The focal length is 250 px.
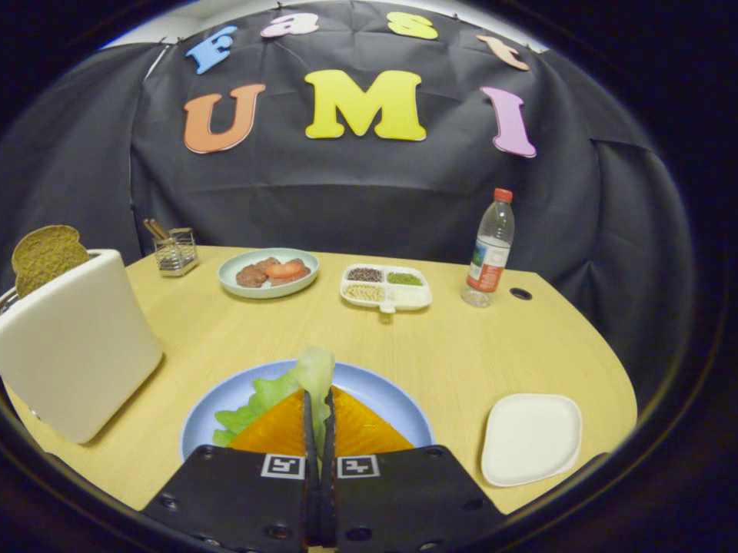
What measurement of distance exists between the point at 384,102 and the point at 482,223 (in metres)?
0.526

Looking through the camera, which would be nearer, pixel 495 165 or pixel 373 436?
pixel 373 436

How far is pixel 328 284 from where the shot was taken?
47.4 centimetres

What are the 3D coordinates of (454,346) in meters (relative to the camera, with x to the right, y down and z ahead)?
(0.123, 0.110, 0.318)

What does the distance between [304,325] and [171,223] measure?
75.8cm

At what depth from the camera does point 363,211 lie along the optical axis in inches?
27.16

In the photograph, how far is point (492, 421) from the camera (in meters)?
0.185

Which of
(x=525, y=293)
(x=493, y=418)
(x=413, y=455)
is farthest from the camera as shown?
(x=525, y=293)

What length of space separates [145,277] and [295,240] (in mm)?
459

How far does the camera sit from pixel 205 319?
319 millimetres

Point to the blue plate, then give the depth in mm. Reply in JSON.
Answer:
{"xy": [384, 392], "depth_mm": 213}

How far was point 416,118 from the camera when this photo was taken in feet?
1.879

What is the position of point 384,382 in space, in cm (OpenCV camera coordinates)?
(1.8, 11.6, 21.7)

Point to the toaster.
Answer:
[72,345]

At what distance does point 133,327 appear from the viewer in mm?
161

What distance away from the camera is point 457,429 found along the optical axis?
18.5 cm

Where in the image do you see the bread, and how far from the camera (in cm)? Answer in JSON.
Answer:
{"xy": [360, 429], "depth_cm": 8.8}

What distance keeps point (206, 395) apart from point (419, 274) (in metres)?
0.446

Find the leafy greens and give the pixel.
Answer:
[292, 384]

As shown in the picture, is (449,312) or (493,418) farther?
(449,312)

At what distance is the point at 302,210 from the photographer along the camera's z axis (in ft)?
2.251
